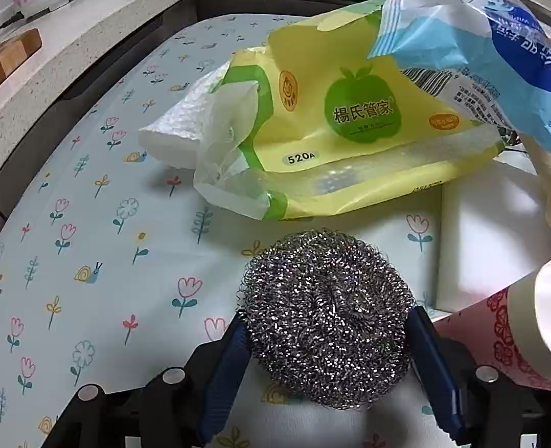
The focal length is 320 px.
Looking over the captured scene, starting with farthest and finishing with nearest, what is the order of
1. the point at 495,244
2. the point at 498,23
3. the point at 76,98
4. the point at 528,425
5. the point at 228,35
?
the point at 228,35 → the point at 76,98 → the point at 495,244 → the point at 498,23 → the point at 528,425

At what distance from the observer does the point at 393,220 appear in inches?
6.94

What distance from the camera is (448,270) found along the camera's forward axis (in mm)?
137

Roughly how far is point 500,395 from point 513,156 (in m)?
0.230

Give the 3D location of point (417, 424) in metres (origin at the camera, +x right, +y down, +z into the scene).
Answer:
(0.062, 0.094, 0.113)

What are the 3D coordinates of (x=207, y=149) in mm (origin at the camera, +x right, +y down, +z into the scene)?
(-31, -33, 135)

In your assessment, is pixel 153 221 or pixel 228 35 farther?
pixel 228 35

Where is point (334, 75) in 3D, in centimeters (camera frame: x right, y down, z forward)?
(2.7, -7.5, 14.4)

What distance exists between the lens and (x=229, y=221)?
18.3 centimetres

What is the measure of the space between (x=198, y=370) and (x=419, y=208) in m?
0.158

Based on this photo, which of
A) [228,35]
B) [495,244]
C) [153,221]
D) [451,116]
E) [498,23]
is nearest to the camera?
[498,23]

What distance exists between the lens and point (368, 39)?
115 mm

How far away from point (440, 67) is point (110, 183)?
0.217 metres

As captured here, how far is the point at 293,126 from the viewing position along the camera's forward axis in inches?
5.60

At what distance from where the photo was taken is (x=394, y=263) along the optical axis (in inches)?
6.34

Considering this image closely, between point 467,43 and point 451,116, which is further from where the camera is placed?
point 451,116

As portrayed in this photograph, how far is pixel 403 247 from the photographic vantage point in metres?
0.166

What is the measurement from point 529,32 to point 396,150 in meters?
0.090

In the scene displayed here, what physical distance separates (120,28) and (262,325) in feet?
1.180

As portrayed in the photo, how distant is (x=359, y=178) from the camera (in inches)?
5.46

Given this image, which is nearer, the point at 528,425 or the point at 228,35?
the point at 528,425

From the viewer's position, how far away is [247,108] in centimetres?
11.8

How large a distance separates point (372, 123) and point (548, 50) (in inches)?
3.92
